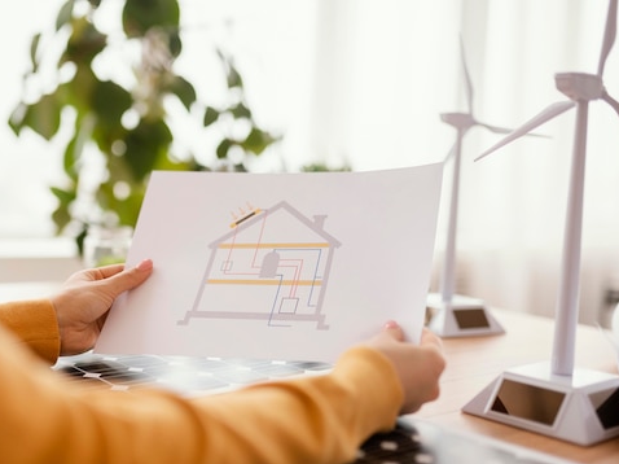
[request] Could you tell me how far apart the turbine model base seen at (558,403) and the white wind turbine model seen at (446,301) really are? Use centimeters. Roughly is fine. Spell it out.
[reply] Forty-eight centimetres
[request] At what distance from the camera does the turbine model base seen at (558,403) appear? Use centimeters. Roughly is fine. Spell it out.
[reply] One hundred six centimetres
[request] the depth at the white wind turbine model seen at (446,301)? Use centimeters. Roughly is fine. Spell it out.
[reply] One hundred fifty-two centimetres
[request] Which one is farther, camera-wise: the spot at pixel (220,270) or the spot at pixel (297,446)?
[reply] The spot at pixel (220,270)
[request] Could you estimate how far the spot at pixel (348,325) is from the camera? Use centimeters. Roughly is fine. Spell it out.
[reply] One hundred eleven centimetres
